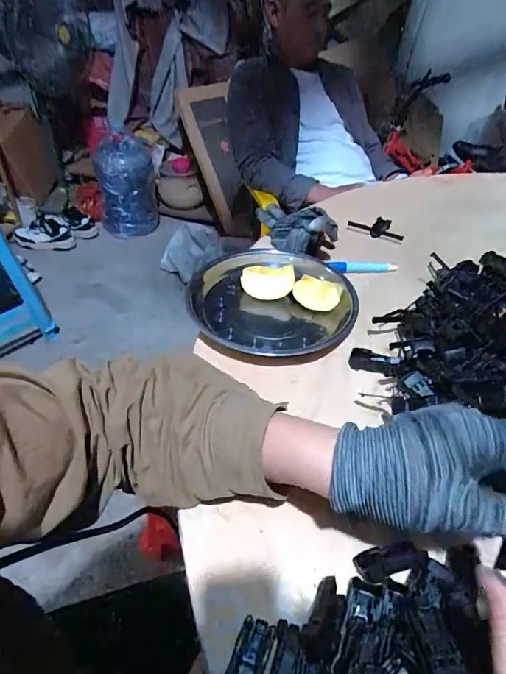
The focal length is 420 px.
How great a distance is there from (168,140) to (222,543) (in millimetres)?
2602

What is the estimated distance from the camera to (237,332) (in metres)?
0.455

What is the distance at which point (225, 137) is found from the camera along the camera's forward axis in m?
2.018

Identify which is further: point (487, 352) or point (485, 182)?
point (485, 182)

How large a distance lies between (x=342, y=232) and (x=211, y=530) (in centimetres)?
47.7

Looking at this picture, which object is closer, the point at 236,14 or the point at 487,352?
the point at 487,352

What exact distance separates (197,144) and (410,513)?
2402 millimetres

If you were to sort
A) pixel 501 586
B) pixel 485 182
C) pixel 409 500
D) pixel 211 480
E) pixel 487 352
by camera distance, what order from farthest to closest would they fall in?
1. pixel 485 182
2. pixel 487 352
3. pixel 211 480
4. pixel 409 500
5. pixel 501 586

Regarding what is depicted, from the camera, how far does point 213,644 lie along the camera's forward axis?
250 millimetres

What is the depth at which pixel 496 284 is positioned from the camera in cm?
45.9

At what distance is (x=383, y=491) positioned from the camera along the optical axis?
22.8 cm

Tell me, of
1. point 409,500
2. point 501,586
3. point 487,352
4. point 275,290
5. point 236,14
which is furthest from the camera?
point 236,14

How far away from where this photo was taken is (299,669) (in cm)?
22.4

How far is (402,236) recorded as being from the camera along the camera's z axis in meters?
0.597

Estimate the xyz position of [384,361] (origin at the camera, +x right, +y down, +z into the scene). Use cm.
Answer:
(13.3, 2.5, 41.0)

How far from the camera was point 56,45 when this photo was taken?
7.579ft

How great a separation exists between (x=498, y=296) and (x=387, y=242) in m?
0.207

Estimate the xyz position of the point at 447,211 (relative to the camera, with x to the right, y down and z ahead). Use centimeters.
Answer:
(32.3, -20.7, 67.8)

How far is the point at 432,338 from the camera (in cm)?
37.6

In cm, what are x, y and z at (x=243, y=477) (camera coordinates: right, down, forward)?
(-0.6, 9.4, 27.5)

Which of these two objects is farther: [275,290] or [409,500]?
[275,290]

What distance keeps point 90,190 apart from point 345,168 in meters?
1.889

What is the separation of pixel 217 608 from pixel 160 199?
247.9 cm
